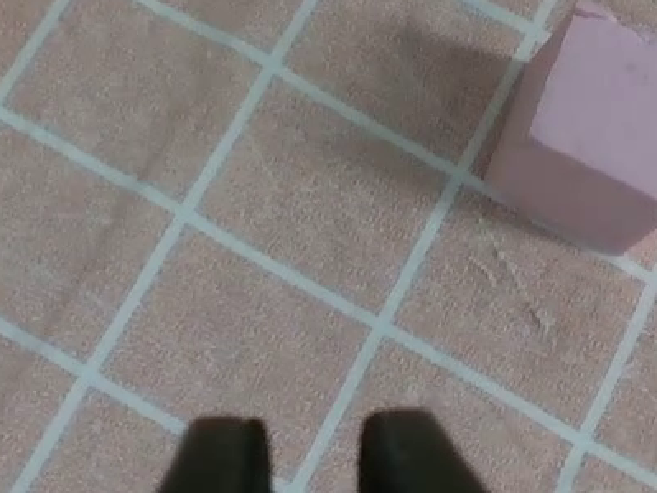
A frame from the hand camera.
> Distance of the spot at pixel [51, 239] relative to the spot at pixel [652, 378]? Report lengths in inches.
5.1 inches
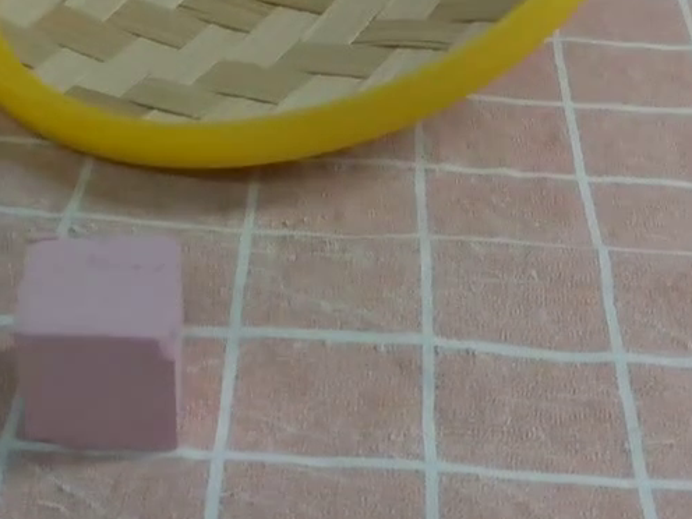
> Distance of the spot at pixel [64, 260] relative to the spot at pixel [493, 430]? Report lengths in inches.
4.1 inches
